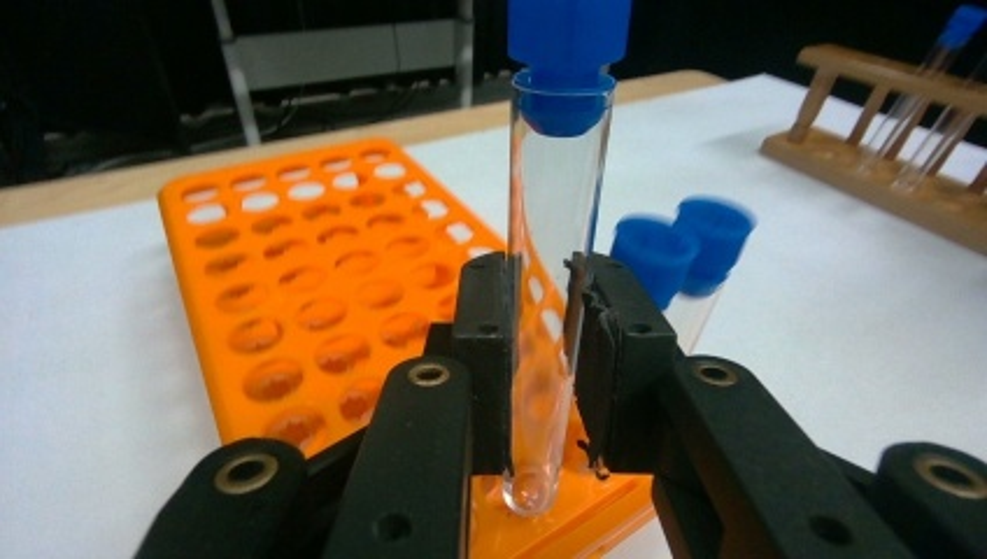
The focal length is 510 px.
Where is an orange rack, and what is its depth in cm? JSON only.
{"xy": [324, 238], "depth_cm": 22.3}
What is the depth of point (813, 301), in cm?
27.9
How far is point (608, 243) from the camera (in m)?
0.313
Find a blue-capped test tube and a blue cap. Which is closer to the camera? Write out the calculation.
Blue-capped test tube: at (566, 40), depth: about 5.4 cm
Blue cap: at (711, 217), depth: about 11.1 cm
Compare the depths: 5.4 < 11.1
Closer: blue-capped test tube
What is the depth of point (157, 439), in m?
0.192
